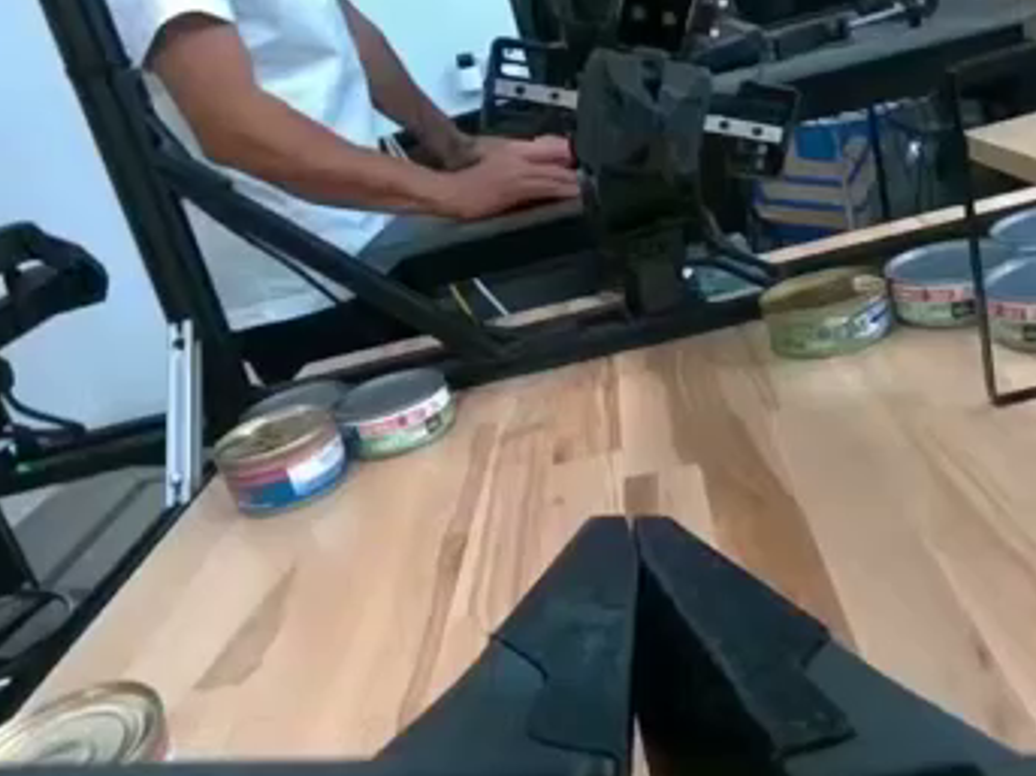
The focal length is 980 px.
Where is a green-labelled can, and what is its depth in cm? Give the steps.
Location: (826, 309)
Endpoints: (769, 328), (886, 299)
Apparent size = √((886 - 769)² + (328 - 299)²) = 121 px
Real size ≈ 7.8 cm
Distance = focal length · real size / apparent size = 980 · 7.8 / 121 = 63.2 cm
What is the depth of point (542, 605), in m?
0.080
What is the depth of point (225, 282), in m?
0.814
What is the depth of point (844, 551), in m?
0.431
